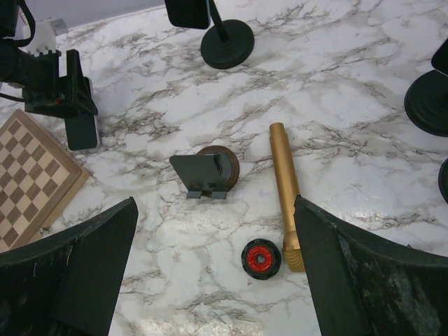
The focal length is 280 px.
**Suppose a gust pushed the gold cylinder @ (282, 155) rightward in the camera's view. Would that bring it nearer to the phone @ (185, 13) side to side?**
no

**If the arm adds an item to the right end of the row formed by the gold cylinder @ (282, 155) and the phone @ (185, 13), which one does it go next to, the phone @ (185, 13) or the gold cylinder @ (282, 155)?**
the gold cylinder

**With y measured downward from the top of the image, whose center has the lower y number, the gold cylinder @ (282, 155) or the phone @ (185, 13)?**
the phone

